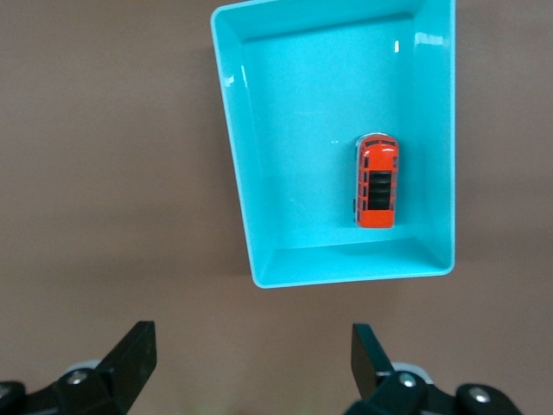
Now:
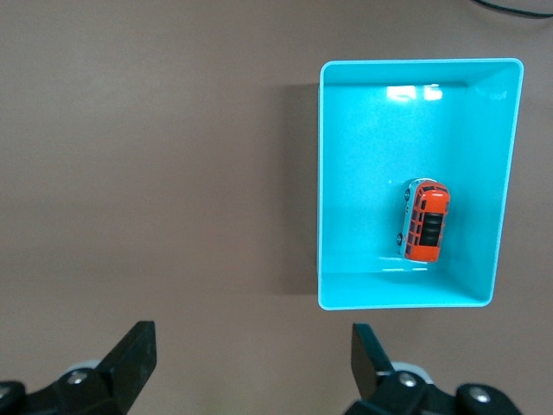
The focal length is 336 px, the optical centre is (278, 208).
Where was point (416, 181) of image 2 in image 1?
[362, 137]
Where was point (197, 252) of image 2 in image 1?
[142, 236]
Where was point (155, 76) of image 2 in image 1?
[70, 55]
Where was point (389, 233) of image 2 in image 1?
[342, 200]
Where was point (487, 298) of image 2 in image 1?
[449, 265]
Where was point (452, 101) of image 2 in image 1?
[398, 38]
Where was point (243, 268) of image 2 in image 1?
[190, 250]
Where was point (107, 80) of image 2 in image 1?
[24, 66]
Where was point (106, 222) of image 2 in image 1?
[51, 213]
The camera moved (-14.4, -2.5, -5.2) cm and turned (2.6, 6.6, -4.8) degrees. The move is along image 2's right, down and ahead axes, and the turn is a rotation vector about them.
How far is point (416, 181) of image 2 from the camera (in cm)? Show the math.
Same point in image 1: (362, 137)
Lens distortion: small
Corrected for the turn = (362, 137) rotated by (-2.6, -6.6, 4.8) degrees = (326, 160)
Parallax in x = 326 - 416 = -90 px
Pixels from centre = 326 - 278 = 48 px
Depth = (focal length * move right - pixels from centre * move ahead) / parallax = (336 * (-14.4) - 48 * (-5.2)) / (-90) = (-4838.4 - (-249.6)) / (-90) = -4588.8 / (-90) = 51.0 cm
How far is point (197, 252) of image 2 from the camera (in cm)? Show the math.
Same point in image 1: (142, 236)
Lens distortion: small
Corrected for the turn = (142, 236) rotated by (-2.6, -6.6, 4.8) degrees = (91, 240)
Parallax in x = 91 - 197 = -106 px
Pixels from centre = 91 - 278 = -187 px
Depth = (focal length * move right - pixels from centre * move ahead) / parallax = (336 * (-14.4) - (-187) * (-5.2)) / (-106) = (-4838.4 - 972.4) / (-106) = -5810.8 / (-106) = 54.8 cm
